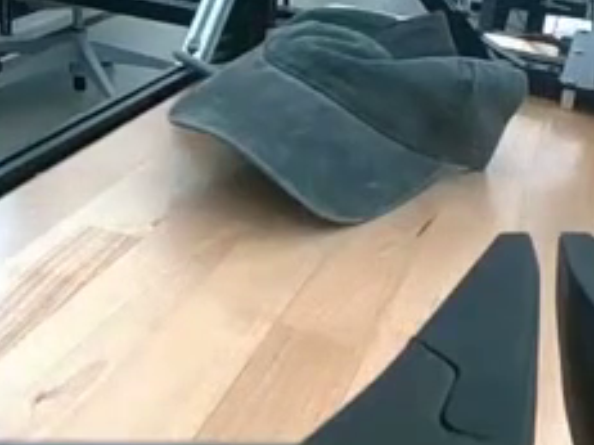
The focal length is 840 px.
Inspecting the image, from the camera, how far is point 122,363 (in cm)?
39.7

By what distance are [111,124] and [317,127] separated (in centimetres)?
19.8

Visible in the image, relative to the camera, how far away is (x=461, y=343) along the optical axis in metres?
0.073

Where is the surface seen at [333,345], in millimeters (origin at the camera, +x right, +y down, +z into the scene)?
(19, 59, 414)

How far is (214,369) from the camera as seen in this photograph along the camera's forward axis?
1.298ft

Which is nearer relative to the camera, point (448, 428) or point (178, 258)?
point (448, 428)

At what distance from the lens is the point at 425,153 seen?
0.573 meters

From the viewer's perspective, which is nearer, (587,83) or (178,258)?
(178,258)

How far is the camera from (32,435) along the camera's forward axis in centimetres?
35.5

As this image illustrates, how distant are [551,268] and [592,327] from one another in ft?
1.412

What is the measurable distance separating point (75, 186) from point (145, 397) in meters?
0.210

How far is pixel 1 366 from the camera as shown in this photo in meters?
0.393

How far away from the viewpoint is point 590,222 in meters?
0.547

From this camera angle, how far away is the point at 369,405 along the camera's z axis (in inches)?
2.55

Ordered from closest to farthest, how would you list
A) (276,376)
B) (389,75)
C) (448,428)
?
(448,428) → (276,376) → (389,75)

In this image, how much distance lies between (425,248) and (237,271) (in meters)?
0.114

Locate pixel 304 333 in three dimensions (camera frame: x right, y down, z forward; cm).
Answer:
(0.6, 5.3, 42.2)

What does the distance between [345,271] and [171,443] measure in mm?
159

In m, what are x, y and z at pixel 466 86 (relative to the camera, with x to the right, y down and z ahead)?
(0.115, -0.092, 0.551)

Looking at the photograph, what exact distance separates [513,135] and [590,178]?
0.093 metres

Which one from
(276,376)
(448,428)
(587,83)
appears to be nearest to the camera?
(448,428)

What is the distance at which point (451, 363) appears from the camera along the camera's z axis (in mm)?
70
